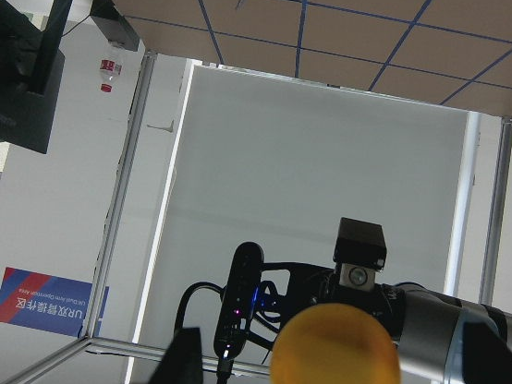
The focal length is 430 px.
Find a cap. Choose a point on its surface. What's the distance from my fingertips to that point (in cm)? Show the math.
Where the fingertips would meet: pixel (330, 337), depth ≈ 16.0 cm
Cap: pixel (337, 356), depth ≈ 13.6 cm
Ahead = object depth - fingertip depth = 13.6 - 16.0 = -2.4 cm
Right of the fingertips ≈ 0.1 cm
Down from the fingertips ≈ -0.3 cm
Total distance = sqrt(ahead^2 + right^2 + down^2) = sqrt((-2.4)^2 + 0.1^2 + (-0.3)^2) = 2.4 cm
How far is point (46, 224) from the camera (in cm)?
230.5
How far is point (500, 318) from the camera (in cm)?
52.3
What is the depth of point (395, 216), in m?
2.371
